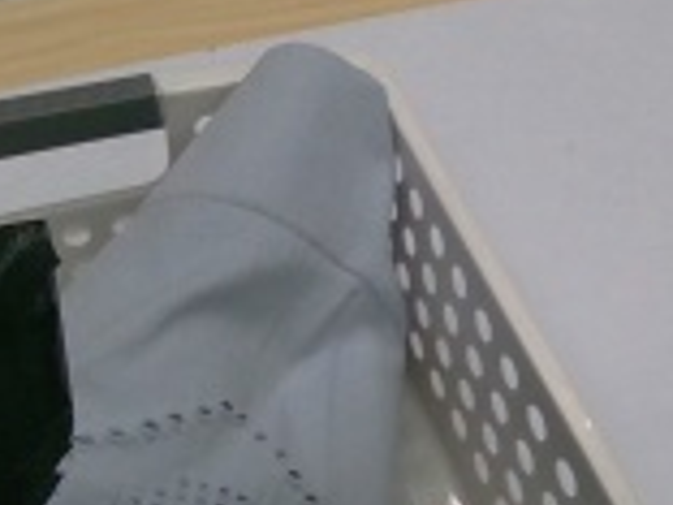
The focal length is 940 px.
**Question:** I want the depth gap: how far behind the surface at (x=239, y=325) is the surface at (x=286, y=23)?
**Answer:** The extra depth of the surface at (x=286, y=23) over the surface at (x=239, y=325) is 22.3 centimeters.

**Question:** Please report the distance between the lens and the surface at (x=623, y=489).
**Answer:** The range from the camera to the surface at (x=623, y=489) is 18.7 centimeters.

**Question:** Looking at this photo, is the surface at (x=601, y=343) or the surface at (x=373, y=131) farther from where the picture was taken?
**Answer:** Comparing the surface at (x=601, y=343) with the surface at (x=373, y=131), the object at greater depth is the surface at (x=601, y=343).

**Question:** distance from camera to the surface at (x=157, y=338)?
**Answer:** Seen from the camera, the surface at (x=157, y=338) lies at a depth of 21.1 centimeters.

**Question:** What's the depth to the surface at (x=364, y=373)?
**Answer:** Seen from the camera, the surface at (x=364, y=373) lies at a depth of 24.3 centimeters.

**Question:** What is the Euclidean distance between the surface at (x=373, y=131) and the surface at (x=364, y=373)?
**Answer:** The real-world distance between the surface at (x=373, y=131) and the surface at (x=364, y=373) is approximately 6.6 centimeters.

